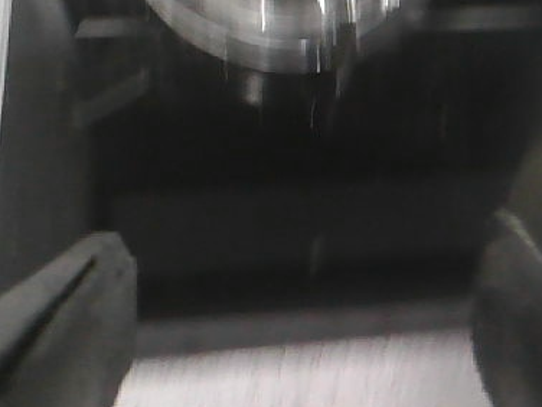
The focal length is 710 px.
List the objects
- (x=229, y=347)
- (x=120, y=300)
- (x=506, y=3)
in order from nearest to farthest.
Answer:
1. (x=120, y=300)
2. (x=229, y=347)
3. (x=506, y=3)

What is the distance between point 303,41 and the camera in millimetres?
362

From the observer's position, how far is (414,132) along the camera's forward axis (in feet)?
1.170

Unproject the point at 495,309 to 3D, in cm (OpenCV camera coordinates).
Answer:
(3.5, 1.7, 11.1)

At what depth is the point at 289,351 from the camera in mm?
324

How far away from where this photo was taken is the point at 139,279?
0.328m

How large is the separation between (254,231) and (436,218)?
0.088 metres

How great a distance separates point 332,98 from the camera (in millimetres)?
361

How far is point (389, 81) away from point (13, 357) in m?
0.309

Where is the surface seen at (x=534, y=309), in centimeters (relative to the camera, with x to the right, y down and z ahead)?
(3.7, 1.5, 9.8)

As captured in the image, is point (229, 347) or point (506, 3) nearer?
point (229, 347)

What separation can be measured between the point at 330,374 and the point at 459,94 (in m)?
0.156

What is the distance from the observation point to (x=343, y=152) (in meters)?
0.352

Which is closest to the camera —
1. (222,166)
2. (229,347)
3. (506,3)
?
(229,347)

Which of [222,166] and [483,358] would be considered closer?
[483,358]

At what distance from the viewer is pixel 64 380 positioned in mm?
93

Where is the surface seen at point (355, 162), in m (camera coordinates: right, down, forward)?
(0.042, -0.020, 0.351)

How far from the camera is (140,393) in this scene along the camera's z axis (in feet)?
1.036

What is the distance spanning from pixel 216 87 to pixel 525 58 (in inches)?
6.62

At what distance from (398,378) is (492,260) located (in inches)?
8.67

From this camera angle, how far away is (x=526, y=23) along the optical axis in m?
0.380

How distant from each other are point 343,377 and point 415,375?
33mm
